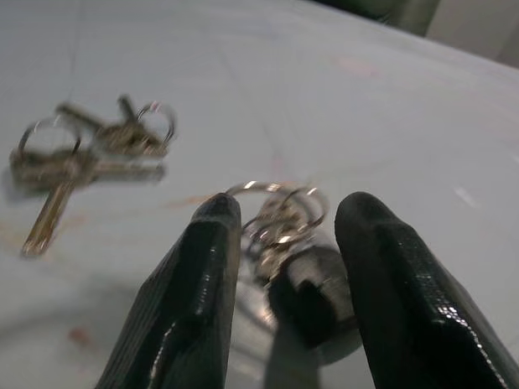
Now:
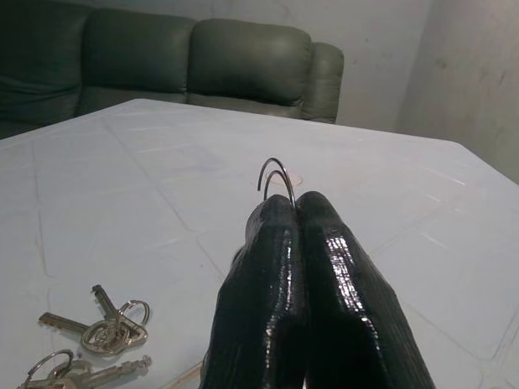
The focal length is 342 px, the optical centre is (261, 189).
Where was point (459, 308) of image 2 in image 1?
out of view
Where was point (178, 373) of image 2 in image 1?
[193, 194]
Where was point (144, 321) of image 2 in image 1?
[166, 138]
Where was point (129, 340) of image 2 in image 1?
[145, 149]
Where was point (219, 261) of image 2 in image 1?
[264, 115]
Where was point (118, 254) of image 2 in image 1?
[154, 79]
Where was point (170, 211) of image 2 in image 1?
[220, 60]
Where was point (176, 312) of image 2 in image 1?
[205, 142]
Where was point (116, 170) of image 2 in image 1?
[170, 13]
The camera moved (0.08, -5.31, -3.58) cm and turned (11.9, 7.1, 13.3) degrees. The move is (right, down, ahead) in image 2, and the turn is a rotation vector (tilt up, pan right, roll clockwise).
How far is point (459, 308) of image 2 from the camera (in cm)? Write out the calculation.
Same point in image 1: out of view, so can't triangulate
Estimated depth ≈ 24.4 cm
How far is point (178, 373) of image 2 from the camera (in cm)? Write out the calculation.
Same point in image 1: (193, 194)
Lens distortion: small
Corrected for the turn = (193, 194) rotated by (-11.9, -7.1, -13.3) degrees = (157, 289)
Disparity in y = 289 - 373 = -84 px
Pixels from centre = 289 - 189 = 100 px
Depth = (focal length · move down - pixels from centre · move ahead) / disparity = (342 · (-5.31) - 100 · (-3.58)) / (-84) = (-1816.02 - (-358)) / (-84) = -1458.02 / (-84) = 17.4 cm
